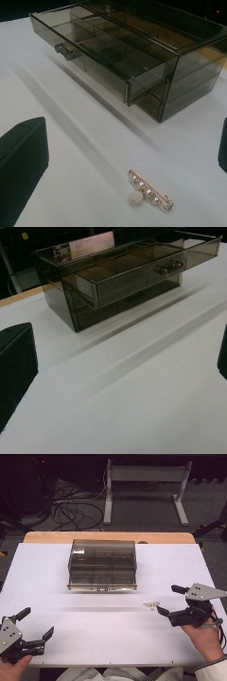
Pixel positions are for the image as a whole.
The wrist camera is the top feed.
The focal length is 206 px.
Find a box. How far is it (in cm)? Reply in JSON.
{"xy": [175, 57], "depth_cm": 21.9}
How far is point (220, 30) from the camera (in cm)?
29.2
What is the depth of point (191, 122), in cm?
29.2
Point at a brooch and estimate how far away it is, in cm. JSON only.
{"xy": [150, 192], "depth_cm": 20.8}
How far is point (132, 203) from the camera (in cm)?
20.6
